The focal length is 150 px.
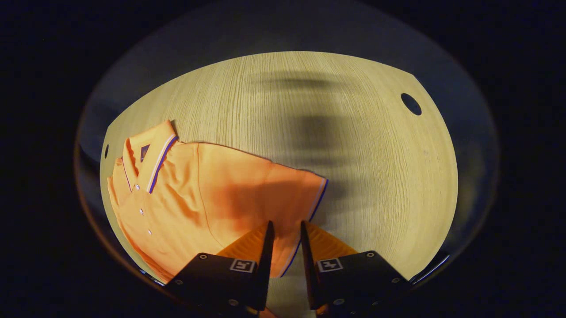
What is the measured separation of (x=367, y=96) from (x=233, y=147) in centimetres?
19.8

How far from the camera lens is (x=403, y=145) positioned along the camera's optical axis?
14.3cm

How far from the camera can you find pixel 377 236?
0.399ft

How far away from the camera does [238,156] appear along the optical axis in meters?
0.145

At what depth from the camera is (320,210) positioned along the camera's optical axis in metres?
0.133

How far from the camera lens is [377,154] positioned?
141 millimetres

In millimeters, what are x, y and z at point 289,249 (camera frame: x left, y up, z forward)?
(-6, -103, 124)

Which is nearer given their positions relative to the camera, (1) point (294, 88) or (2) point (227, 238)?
(2) point (227, 238)

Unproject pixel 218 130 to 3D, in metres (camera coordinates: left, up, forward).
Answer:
(0.078, 0.043, 0.153)

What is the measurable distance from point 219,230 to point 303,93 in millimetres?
207

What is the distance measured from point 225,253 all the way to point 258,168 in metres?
0.095

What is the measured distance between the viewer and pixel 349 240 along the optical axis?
12.3 cm

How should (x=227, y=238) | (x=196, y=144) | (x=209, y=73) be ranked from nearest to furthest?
1. (x=227, y=238)
2. (x=196, y=144)
3. (x=209, y=73)

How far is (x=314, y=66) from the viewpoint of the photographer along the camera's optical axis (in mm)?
173

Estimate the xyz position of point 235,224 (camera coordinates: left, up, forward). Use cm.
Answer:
(5.0, -7.3, 12.9)

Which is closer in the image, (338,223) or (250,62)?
(338,223)

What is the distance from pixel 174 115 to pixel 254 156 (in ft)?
0.531

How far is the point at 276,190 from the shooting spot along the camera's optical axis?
13.7 centimetres

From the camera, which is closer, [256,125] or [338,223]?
[338,223]

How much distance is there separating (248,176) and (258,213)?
0.145ft

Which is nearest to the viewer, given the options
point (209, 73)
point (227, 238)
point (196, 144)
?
point (227, 238)

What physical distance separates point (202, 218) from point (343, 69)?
313mm

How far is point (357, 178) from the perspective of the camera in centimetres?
13.7
